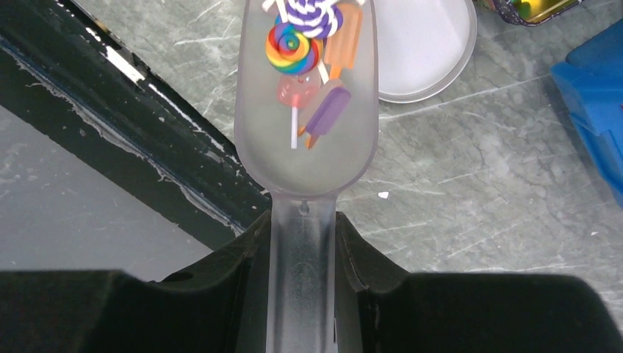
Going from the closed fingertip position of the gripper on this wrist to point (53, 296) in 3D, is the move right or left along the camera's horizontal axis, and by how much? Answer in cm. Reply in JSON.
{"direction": "left", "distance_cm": 2.1}

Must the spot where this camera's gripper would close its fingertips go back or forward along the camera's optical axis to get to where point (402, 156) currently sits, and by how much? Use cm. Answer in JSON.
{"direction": "forward", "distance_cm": 12.8}

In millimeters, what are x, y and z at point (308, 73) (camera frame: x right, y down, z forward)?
(-4, -41, 130)

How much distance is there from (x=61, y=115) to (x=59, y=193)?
0.10m

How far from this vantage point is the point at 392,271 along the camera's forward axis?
0.08 meters

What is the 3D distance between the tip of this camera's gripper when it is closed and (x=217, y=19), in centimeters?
15.9

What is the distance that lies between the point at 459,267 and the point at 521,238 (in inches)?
2.83

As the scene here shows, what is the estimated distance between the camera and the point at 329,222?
4.96 inches

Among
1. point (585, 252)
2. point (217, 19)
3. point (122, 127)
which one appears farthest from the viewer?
point (585, 252)

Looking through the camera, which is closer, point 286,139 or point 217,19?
point 286,139

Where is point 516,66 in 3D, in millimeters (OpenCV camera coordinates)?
(143, -77, 226)

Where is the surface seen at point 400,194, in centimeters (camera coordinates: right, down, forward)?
(7.9, 1.9, 30.3)

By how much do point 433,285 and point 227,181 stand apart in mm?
290

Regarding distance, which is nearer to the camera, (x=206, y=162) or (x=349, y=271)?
(x=349, y=271)

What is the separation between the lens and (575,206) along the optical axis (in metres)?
0.30

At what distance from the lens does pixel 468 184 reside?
291 mm

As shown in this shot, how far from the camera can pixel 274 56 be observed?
0.424 ft

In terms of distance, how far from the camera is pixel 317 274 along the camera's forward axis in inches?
4.87

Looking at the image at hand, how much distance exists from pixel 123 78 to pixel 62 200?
17.5cm

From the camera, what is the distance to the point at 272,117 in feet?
0.42

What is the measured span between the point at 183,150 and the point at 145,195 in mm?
73

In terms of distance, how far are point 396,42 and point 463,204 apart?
17.1cm

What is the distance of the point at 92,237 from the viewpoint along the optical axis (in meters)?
0.36

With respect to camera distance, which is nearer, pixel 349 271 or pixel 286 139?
pixel 349 271

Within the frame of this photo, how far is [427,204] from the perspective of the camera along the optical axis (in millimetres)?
307

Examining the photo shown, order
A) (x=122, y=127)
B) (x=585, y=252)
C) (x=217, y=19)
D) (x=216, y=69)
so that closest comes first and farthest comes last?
(x=217, y=19) < (x=216, y=69) < (x=122, y=127) < (x=585, y=252)

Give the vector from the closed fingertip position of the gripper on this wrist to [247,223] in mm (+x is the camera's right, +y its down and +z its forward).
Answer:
(-68, 32, 188)
